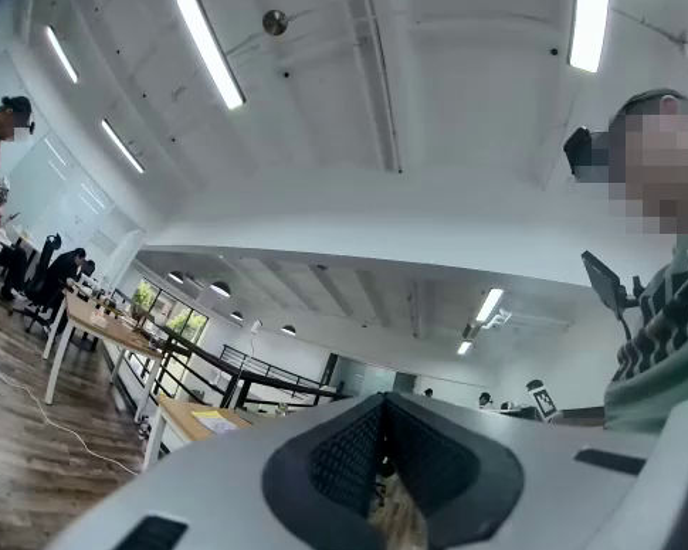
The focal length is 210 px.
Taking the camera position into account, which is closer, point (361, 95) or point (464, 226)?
point (464, 226)

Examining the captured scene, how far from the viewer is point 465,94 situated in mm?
1392

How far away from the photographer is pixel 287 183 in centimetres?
296.3

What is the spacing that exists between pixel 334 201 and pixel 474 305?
3547 millimetres

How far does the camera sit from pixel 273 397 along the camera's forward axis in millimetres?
6886

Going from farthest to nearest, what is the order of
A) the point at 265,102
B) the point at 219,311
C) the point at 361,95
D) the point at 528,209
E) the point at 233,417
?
the point at 219,311 → the point at 265,102 → the point at 361,95 → the point at 528,209 → the point at 233,417

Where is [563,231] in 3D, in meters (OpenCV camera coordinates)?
(1.792, -0.398, 1.214)

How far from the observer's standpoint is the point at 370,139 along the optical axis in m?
2.251

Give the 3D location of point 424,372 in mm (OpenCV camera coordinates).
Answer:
(2429, 3015, 5900)

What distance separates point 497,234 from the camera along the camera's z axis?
4.667 ft

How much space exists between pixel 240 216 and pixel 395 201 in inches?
84.94

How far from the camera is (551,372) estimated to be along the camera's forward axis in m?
2.470

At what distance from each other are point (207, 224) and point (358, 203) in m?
2.520

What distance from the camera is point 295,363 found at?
25.016 feet

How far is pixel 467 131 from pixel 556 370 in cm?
388.9

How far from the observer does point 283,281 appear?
257.81 inches

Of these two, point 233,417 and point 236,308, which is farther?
point 236,308

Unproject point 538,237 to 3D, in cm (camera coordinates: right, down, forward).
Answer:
(152.0, -32.7, 127.9)

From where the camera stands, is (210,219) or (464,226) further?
(210,219)

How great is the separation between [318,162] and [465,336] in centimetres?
420.9

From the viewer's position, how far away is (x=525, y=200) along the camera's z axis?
150.2 centimetres

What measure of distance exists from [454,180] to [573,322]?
115.45 inches

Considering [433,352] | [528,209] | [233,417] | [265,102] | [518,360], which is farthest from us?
[433,352]
